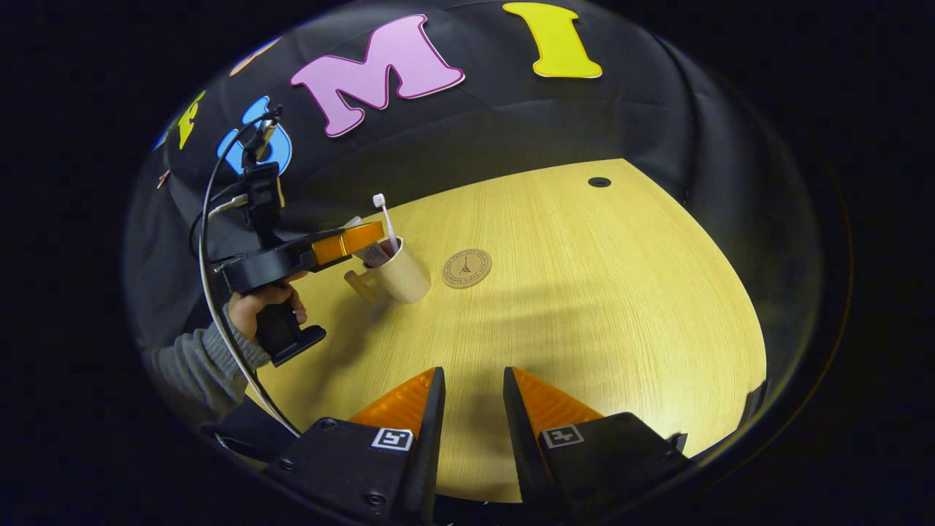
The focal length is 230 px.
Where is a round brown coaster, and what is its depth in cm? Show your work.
Pixel: (467, 268)
Edges: (443, 281), (489, 256)
Apparent span = sqrt((489 - 443)^2 + (281 - 256)^2) = 52 px
Real span ≈ 9.1 cm
Distance from the camera = focal length * real span / apparent span = 230 * 9.1 / 52 = 40.2 cm
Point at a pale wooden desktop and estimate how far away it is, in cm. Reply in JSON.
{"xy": [584, 292], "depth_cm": 28.2}
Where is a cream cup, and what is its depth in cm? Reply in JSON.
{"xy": [400, 274], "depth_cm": 36.0}
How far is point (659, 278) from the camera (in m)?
0.243
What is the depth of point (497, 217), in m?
0.474
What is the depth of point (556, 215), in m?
0.412
